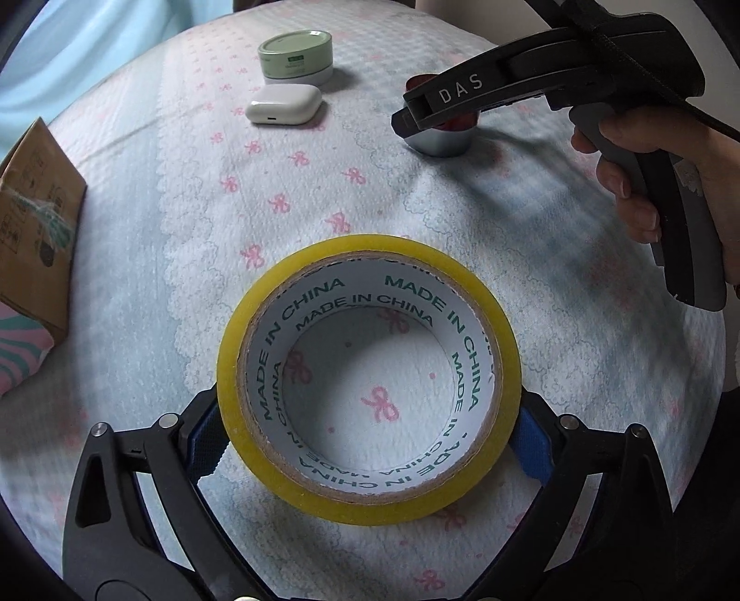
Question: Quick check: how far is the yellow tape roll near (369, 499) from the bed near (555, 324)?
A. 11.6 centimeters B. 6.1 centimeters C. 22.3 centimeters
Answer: A. 11.6 centimeters

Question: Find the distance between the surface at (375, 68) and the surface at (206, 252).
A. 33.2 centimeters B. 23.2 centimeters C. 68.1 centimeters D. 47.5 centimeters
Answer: B. 23.2 centimeters

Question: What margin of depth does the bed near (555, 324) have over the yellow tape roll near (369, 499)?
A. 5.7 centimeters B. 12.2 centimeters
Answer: A. 5.7 centimeters

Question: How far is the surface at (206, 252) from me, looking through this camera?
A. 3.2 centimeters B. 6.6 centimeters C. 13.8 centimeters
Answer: C. 13.8 centimeters

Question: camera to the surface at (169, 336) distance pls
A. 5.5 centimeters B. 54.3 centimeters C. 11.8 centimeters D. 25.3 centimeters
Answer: C. 11.8 centimeters

